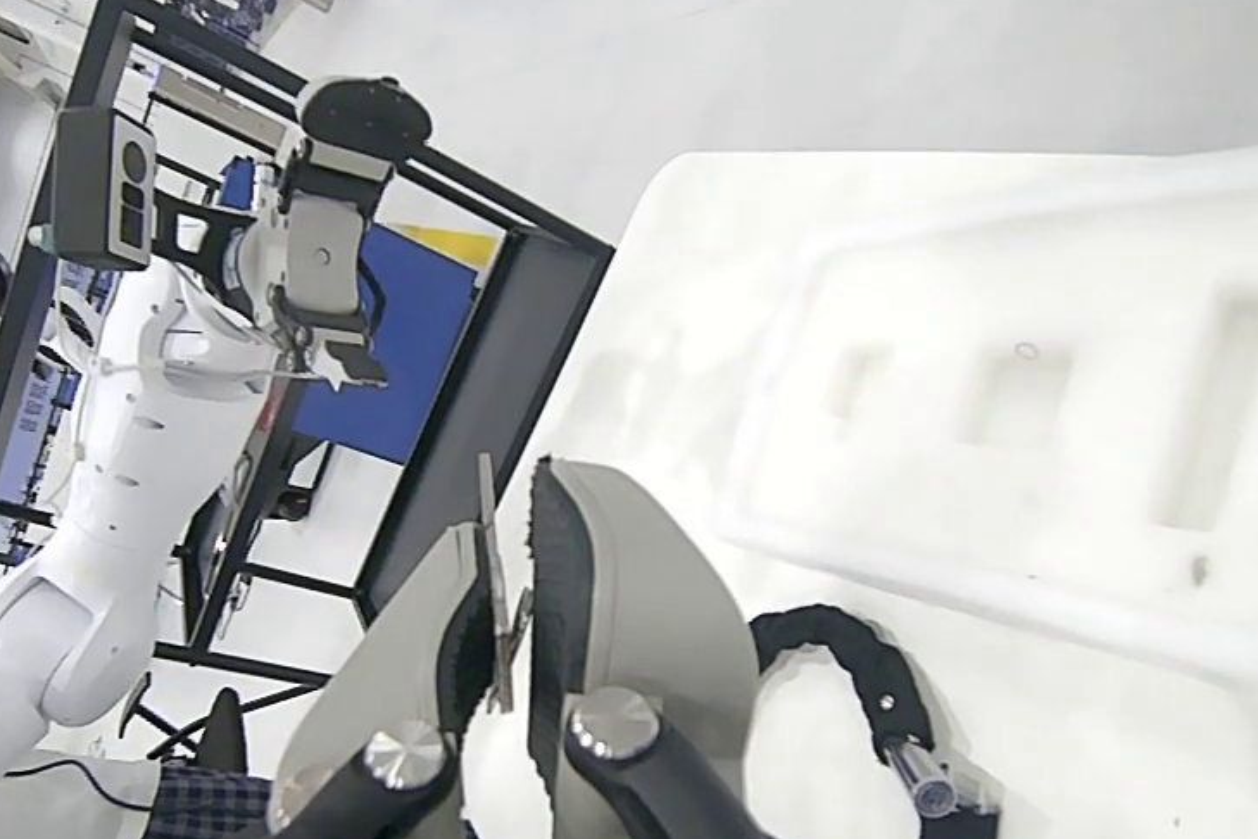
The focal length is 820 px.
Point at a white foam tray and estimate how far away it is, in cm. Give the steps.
Pixel: (1131, 410)
Edges: (1031, 624), (1146, 166)
Size in the image = sqrt((1146 - 1031)^2 + (624 - 166)^2) = 472 px
Physical size: about 20.3 cm
Depth = focal length * physical size / size in the image = 820 * 20.3 / 472 = 35.3 cm
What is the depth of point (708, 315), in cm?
62.1
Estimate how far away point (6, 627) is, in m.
0.570
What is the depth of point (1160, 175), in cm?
33.2
